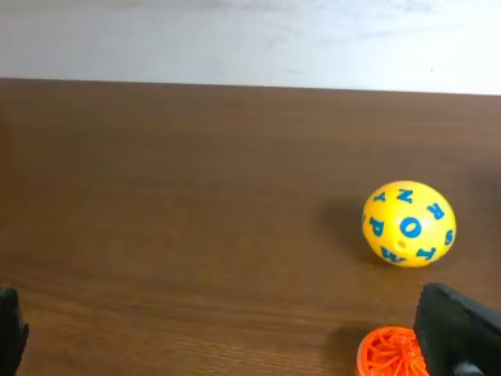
**Question:** Tell me how to nudge the arm so it's aiming right at the small orange toy at [392, 368]. I need it in cm. A rough figure will do.
**Answer:** The offset is 9 centimetres right and 13 centimetres down.

**Question:** Report the distance the small orange toy at [392, 368] lies ahead of the fingertips along the gripper's heading. I need it in cm. A rough figure will do.
**Answer:** That'd be 8 centimetres.

**Question:** After going 30 centimetres forward, am I still short of the yellow ball at [408, 217]?
**Answer:** Nope

**Question:** Camera view: the yellow ball at [408, 217] left or right of the gripper?
**Answer:** Right.

